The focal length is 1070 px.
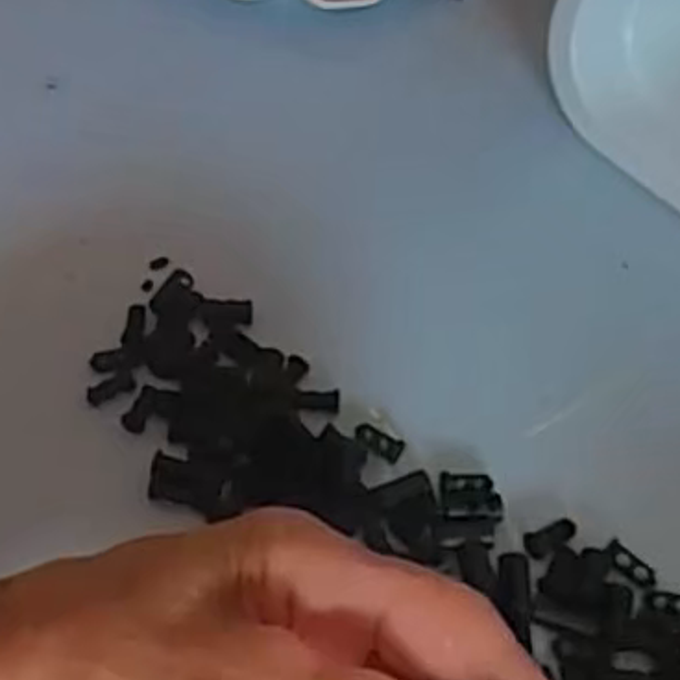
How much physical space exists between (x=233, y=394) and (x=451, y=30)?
0.217 metres

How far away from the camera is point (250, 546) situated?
235 millimetres

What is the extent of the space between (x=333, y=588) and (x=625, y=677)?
11.9 centimetres

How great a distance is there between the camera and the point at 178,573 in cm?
22.6

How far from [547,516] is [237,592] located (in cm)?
14.2

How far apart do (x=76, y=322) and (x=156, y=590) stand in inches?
15.89

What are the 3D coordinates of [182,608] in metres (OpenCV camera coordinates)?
(-0.032, 0.054, 0.220)

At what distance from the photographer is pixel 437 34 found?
0.481m

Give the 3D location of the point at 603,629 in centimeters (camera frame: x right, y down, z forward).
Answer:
(7.4, 8.2, 32.2)

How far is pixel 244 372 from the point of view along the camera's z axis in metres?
0.366

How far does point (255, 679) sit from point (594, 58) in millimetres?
314

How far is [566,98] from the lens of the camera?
0.445 metres

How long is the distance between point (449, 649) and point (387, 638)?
0.044 ft

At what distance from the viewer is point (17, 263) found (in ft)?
1.959

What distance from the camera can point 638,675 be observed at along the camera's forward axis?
316mm

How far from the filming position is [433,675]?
0.238 m

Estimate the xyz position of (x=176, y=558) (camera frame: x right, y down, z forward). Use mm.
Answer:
(-35, 46, 231)

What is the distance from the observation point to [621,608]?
32.6 centimetres
